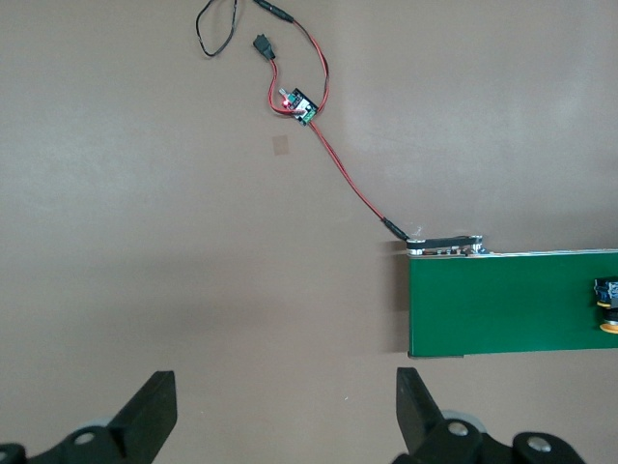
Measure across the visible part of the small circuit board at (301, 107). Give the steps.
Actual size ≈ 6.4 cm
Opposite edges: (283, 89), (312, 118)
Apparent size = √((312 − 283)² + (118 − 89)²) = 41 px
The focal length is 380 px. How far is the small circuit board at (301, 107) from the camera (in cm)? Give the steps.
Depth = focal length × actual size / apparent size = 380 × 6.4 / 41 = 59.3 cm
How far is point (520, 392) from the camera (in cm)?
64.1
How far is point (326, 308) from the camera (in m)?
0.622
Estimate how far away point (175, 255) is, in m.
0.611
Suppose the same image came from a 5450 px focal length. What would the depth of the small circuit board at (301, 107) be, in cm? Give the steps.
Depth = focal length × actual size / apparent size = 5450 × 6.4 / 41 = 850.7 cm
